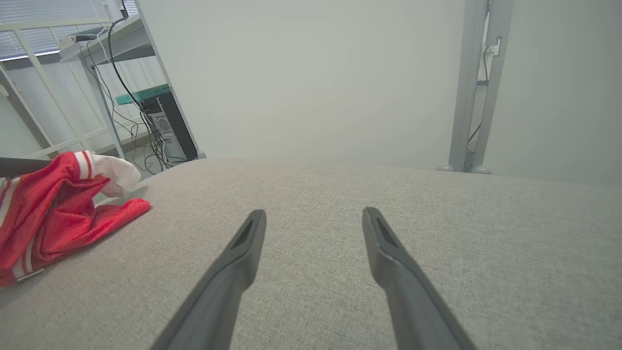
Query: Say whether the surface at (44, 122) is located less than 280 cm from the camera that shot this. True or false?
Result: True
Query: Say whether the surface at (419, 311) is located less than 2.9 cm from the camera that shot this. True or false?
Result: False
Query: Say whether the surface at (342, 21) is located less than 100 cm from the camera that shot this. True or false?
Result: True
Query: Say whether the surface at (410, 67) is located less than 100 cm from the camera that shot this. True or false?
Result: True
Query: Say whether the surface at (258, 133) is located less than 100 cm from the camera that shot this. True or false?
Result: True
